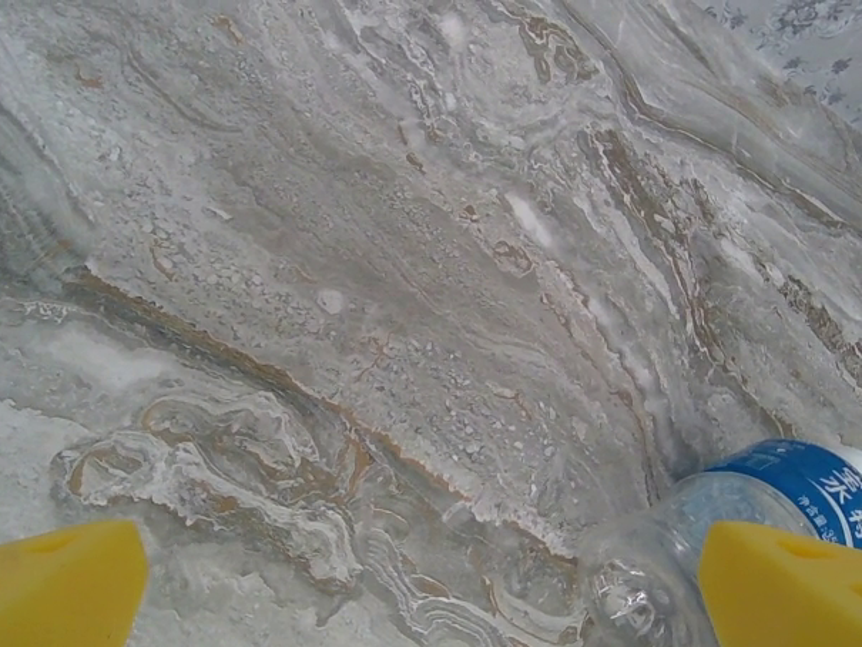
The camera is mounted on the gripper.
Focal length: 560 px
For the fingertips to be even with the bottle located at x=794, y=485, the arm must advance 10.6 centimetres.
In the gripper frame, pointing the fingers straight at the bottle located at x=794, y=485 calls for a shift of 14.8 centimetres right and 7.4 centimetres down.
